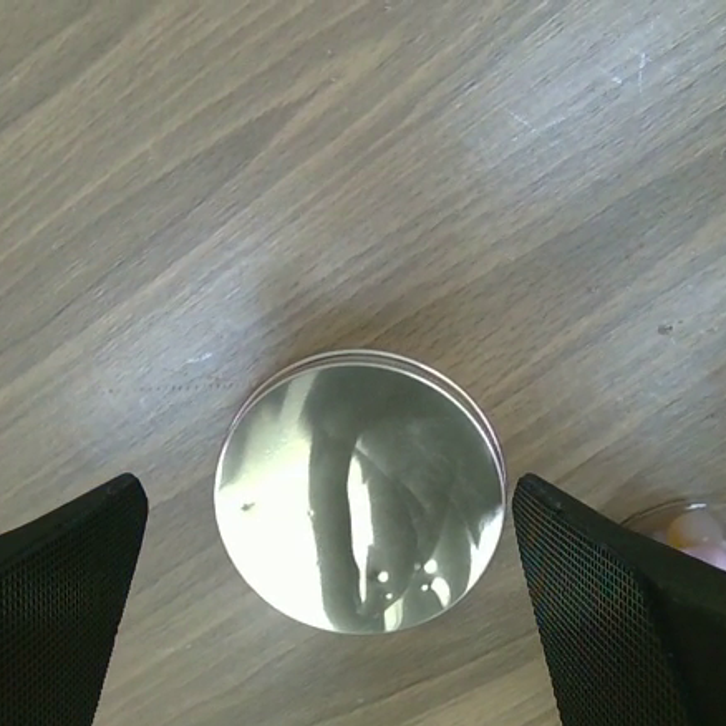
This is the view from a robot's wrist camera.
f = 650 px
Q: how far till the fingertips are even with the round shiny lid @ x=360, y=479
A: 1.8 cm
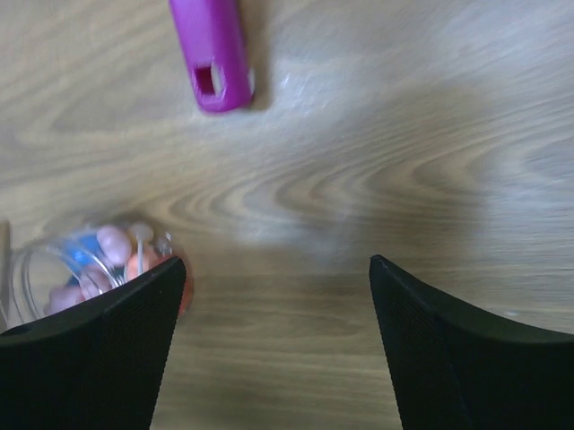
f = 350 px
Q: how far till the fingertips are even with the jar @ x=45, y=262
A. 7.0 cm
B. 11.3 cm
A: A. 7.0 cm
